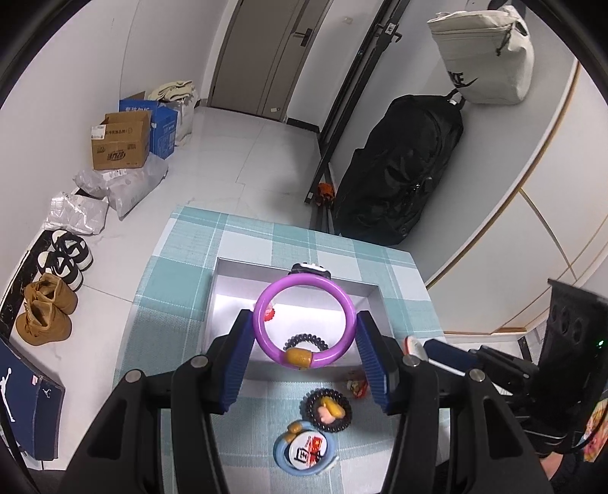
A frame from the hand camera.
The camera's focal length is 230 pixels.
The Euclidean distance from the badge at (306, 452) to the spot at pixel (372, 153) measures 60.8cm.
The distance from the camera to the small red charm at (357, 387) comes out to 22.5cm.
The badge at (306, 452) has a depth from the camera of 15.9cm.
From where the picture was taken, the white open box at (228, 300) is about 25.2cm away.
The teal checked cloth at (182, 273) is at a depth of 25.3cm.
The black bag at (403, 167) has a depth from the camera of 44.3cm.
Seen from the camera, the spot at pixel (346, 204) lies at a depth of 62.6cm.
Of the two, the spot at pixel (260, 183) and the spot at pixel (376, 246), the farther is the spot at pixel (260, 183).
